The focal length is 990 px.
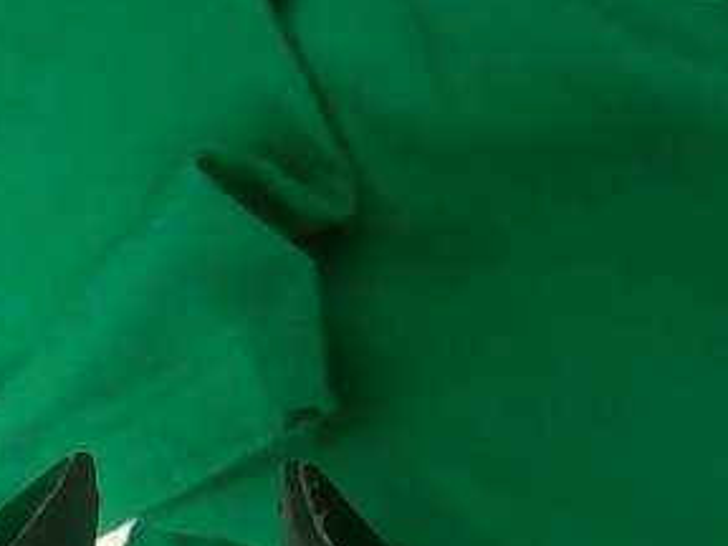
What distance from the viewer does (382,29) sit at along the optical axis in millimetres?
166

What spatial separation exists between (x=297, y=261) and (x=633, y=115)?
55mm

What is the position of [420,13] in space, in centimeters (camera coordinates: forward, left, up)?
(16.3, -0.8, 4.0)

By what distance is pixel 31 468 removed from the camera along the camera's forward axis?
22.3 cm

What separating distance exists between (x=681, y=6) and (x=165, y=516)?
13.2 cm

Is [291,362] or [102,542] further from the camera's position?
[102,542]

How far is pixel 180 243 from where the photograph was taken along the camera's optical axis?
16.5 cm

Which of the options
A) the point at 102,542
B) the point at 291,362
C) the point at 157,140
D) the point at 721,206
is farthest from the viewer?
the point at 102,542

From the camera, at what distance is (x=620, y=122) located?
154 mm

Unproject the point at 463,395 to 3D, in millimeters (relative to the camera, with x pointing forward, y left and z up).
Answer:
(172, -17, -21)

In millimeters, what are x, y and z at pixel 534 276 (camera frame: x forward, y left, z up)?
(165, -27, -1)

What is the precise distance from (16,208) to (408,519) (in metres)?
0.113

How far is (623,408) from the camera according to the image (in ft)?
0.514

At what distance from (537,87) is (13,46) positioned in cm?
12.5

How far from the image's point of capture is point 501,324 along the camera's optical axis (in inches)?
6.64

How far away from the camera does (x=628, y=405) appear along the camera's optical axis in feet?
0.512

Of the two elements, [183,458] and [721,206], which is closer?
[721,206]

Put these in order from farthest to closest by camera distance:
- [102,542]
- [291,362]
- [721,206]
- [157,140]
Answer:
[102,542] → [157,140] → [291,362] → [721,206]

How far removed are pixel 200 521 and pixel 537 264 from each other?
86 millimetres

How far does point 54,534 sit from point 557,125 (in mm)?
96

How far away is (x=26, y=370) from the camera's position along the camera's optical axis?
0.208 m

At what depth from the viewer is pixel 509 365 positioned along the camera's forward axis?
168 millimetres
